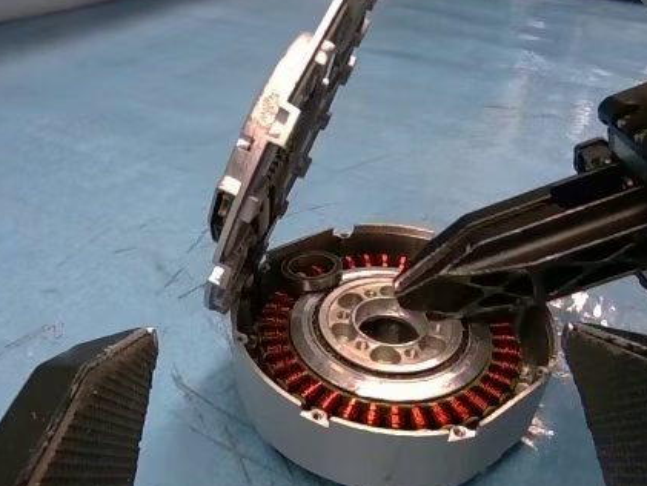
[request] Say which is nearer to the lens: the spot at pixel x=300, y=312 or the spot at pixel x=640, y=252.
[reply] That's the spot at pixel x=640, y=252.
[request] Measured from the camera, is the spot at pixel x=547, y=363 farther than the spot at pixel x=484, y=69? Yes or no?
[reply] No.
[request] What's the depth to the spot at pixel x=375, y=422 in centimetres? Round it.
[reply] Around 14 cm.
